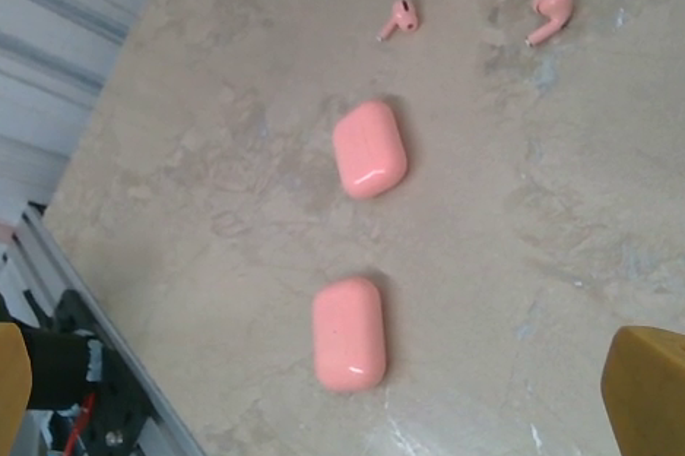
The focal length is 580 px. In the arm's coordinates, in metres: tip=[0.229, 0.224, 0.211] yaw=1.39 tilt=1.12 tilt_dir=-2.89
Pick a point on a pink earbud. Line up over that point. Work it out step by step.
Pink earbud: at (555, 5)
Going straight down, the gripper lands at: (650, 409)
Offset right in the picture ≈ 0.008 m (as if seen from straight overhead; perspective puts the point's pixel left of the landing spot)
Offset up in the picture ≈ 0.191 m
Picture right, in the arm's axes = (cos(yaw), sin(yaw)) = (cos(1.39), sin(1.39)) = (0.180, 0.984)
Picture up, in the arm's axes = (-sin(yaw), cos(yaw)) = (-0.984, 0.180)
Move = offset right · picture right + offset up · picture up = 0.008 · (0.180, 0.984) + 0.191 · (-0.984, 0.180) = (-0.187, 0.042) m
New position = tip + move = (0.229, 0.224) + (-0.187, 0.042) = (0.042, 0.266) m
Length of the move = √((-0.187)² + 0.042²) = 0.192 m
Lined up before moving (within 0.02 m)? 0.192 ≥ 0.02, so no
